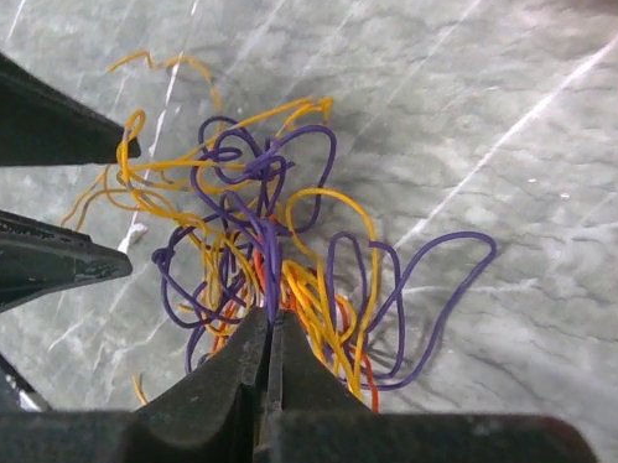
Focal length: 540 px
[INFO] further back: pixel <100, 86> or pixel <330, 17>: pixel <100, 86>
[INFO] lens-to-pixel <151, 24> distance: 0.254 metres
[INFO] pixel <37, 74>/pixel <457, 193> closer to camera: pixel <457, 193>
[INFO] closest between pixel <571, 181> and pixel <284, 41>: pixel <571, 181>
